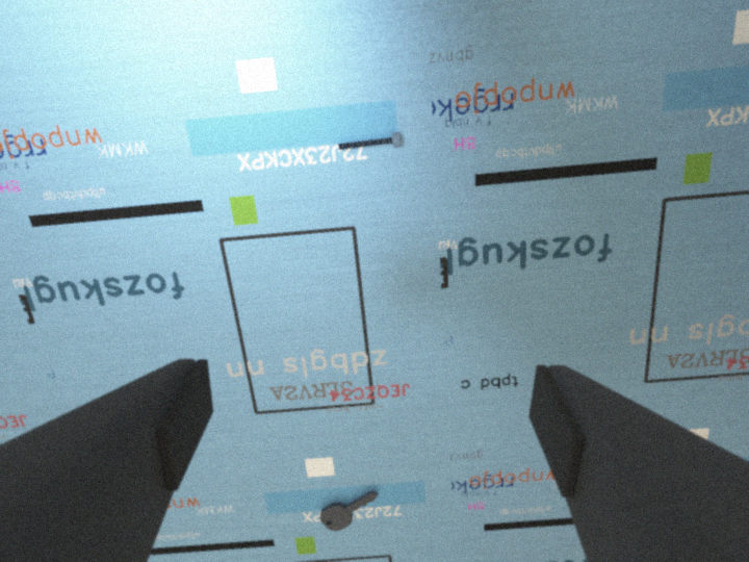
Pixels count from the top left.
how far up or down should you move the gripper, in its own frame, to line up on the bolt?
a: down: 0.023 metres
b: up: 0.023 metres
b
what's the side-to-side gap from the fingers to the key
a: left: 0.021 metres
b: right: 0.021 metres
a
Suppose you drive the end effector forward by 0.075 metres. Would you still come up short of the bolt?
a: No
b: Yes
b
